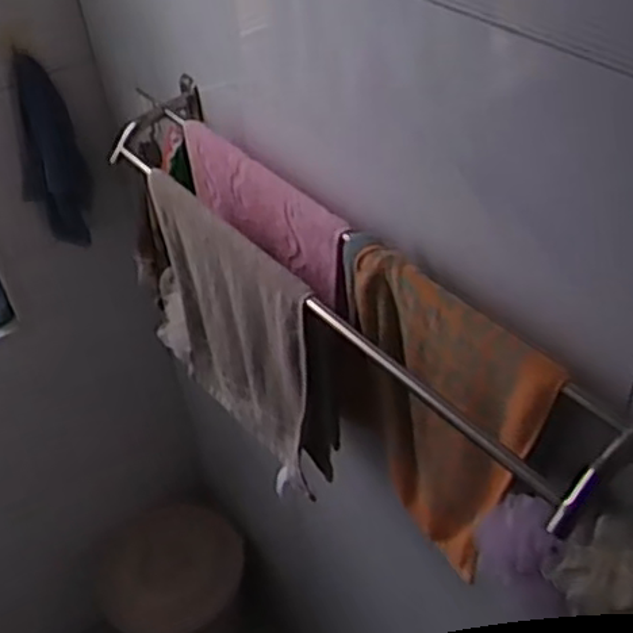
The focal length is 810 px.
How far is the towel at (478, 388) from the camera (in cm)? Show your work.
Edge pixels: (343, 253), (555, 402)
Physical size ≈ 27.2 cm
Size in pixels = sqrt((555 - 343)^2 + (402 - 253)^2) = 259 px
Distance from the camera = focal length * physical size / size in pixels = 810 * 27.2 / 259 = 85.1 cm
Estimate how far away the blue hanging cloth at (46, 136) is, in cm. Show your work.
Edge pixels: (38, 60), (56, 238)
Physical size ≈ 29.9 cm
Size in pixels = sqrt((56 - 38)^2 + (238 - 60)^2) = 179 px
Distance from the camera = focal length * physical size / size in pixels = 810 * 29.9 / 179 = 135.3 cm
